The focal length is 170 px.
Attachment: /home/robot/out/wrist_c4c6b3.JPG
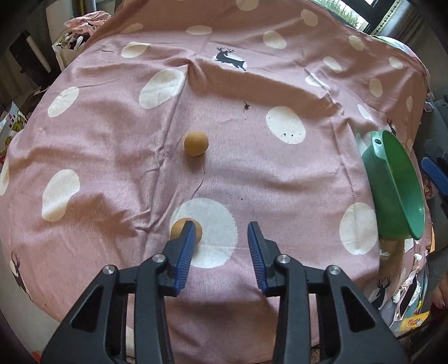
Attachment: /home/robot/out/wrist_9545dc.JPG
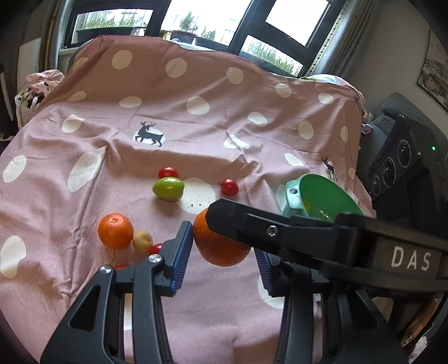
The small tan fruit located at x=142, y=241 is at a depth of 16.5cm.
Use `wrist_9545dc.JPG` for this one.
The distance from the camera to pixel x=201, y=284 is 17.3cm.
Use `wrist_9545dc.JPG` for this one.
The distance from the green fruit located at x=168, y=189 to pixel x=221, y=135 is 24.1cm.
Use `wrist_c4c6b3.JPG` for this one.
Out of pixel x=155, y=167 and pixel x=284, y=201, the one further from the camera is pixel x=284, y=201.
